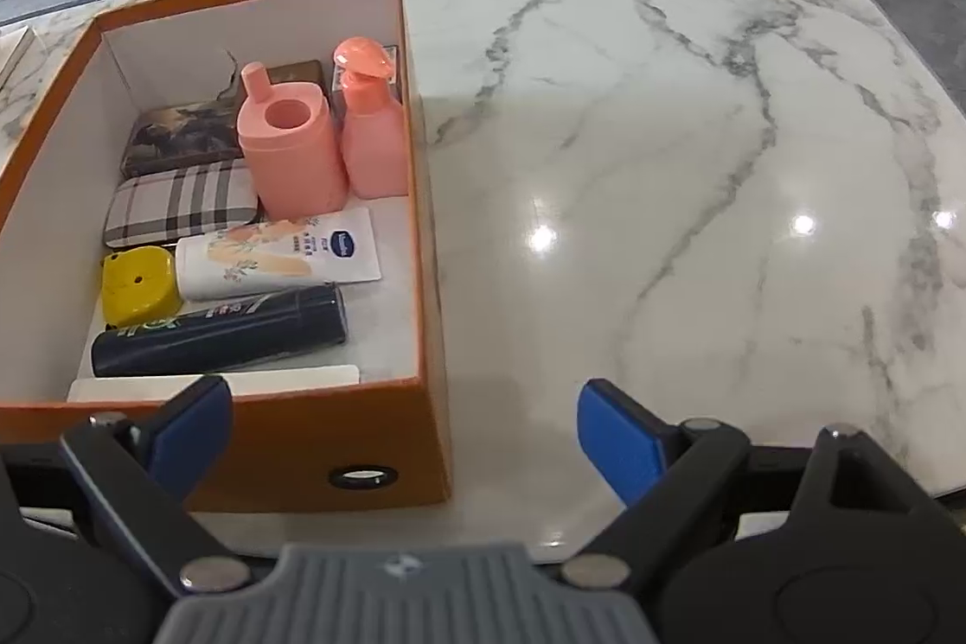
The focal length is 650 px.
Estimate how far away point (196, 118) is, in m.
0.43
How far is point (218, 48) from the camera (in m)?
0.41
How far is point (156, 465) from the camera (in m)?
0.10
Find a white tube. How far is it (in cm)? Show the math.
Position in the image: (319, 249)
Opposite edges: (176, 272), (374, 242)
Span in pixels = sqrt((374 - 176)^2 + (272 - 242)^2) = 200 px
Physical span ≈ 11.0 cm
Depth = focal length * physical span / span in pixels = 650 * 11.0 / 200 = 35.8 cm
